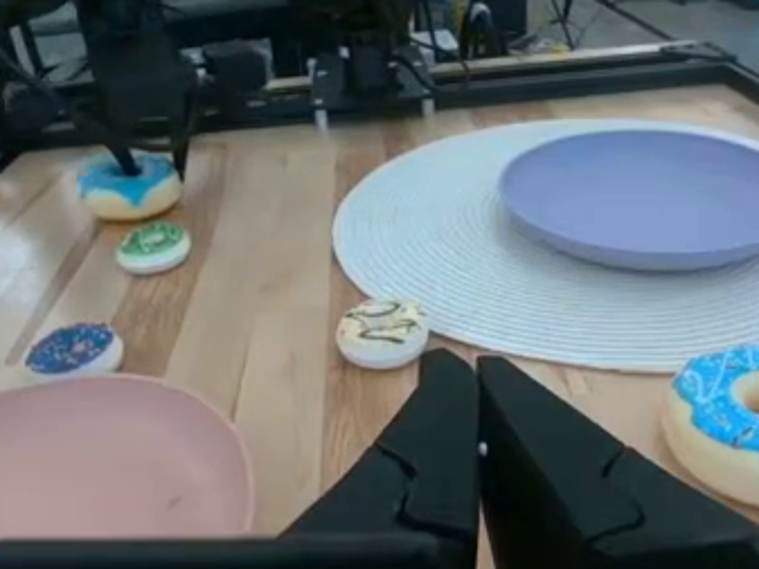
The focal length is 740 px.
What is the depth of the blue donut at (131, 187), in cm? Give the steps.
True size ≈ 7.5 cm
Edge pixels: (77, 192), (178, 181)
Size in the image = √((178 − 77)² + (192 − 181)²) = 102 px
Depth = focal length × true size / size in the image = 740 × 7.5 / 102 = 54.4 cm
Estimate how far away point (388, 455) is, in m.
0.074
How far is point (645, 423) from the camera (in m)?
0.335
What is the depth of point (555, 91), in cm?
76.3
